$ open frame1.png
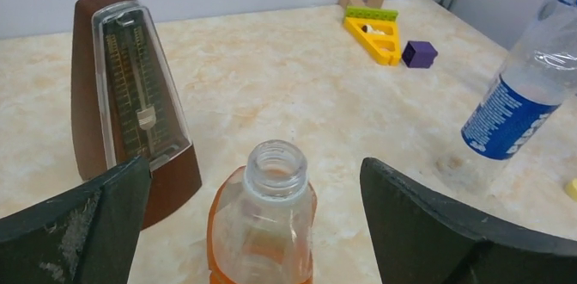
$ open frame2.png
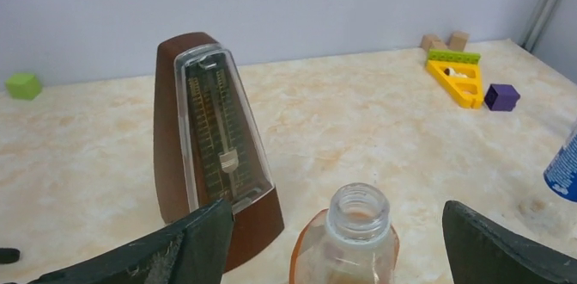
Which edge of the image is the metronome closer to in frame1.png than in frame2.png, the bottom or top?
Top.
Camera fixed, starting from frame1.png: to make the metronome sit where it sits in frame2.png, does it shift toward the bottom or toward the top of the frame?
Toward the bottom.
